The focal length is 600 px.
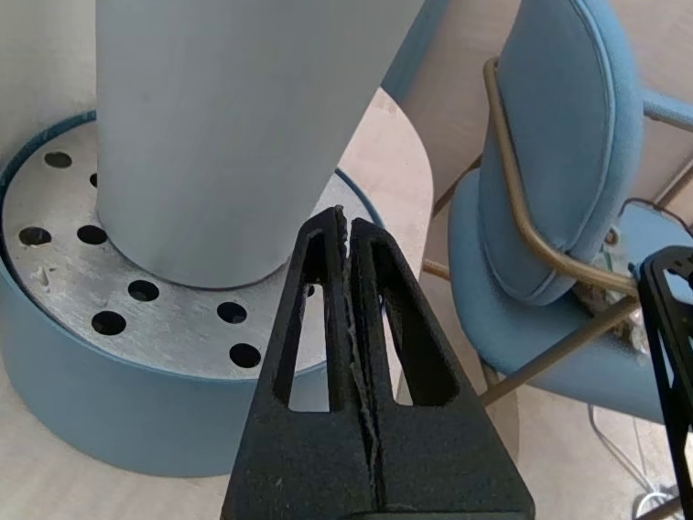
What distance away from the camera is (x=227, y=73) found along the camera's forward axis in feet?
0.412

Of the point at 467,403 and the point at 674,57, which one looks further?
the point at 674,57

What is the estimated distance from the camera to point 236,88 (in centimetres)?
12.8

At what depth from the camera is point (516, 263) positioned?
0.750 m

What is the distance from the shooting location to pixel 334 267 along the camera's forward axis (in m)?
0.115

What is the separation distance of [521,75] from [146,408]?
76.1 centimetres

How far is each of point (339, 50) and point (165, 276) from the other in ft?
0.277

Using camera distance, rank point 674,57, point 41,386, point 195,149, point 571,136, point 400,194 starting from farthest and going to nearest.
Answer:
point 674,57
point 571,136
point 400,194
point 41,386
point 195,149

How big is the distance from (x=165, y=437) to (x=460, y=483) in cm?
11.2

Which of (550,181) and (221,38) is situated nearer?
(221,38)

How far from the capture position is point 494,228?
81.1 cm

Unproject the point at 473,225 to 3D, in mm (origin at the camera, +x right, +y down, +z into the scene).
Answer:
(192, -53, 936)

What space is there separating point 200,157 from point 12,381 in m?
0.106

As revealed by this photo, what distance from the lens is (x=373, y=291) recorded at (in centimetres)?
11.1

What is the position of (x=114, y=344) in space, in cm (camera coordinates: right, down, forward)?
(-6.0, 2.2, 15.0)

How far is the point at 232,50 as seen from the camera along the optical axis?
0.399ft

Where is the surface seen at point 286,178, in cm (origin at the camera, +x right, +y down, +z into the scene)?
(-1.6, -2.1, 15.2)

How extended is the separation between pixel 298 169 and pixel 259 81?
3.0cm

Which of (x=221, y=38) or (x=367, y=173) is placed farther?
(x=367, y=173)

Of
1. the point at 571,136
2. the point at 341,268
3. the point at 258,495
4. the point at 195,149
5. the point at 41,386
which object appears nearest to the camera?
the point at 258,495

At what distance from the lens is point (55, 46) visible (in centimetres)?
18.2

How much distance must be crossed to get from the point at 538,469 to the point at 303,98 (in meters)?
1.157

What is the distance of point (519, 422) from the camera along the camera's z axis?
120.7cm
